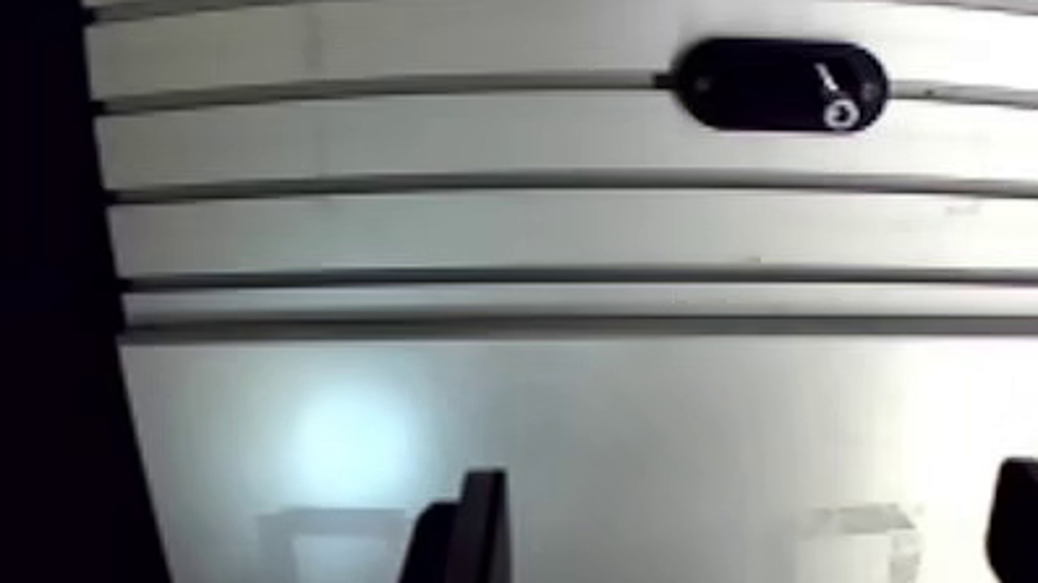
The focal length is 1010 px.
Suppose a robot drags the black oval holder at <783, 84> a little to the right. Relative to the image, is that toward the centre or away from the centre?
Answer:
away from the centre
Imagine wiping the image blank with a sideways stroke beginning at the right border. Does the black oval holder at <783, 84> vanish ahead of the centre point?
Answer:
yes
